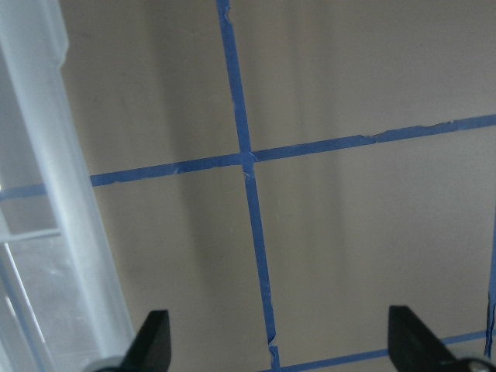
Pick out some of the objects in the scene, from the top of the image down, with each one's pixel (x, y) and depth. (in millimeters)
blue tape strip: [223, 29]; 283 mm
blue tape strip: [413, 132]; 321 mm
blue tape strip: [230, 160]; 315 mm
blue tape strip: [38, 189]; 308 mm
blue tape strip: [15, 302]; 339 mm

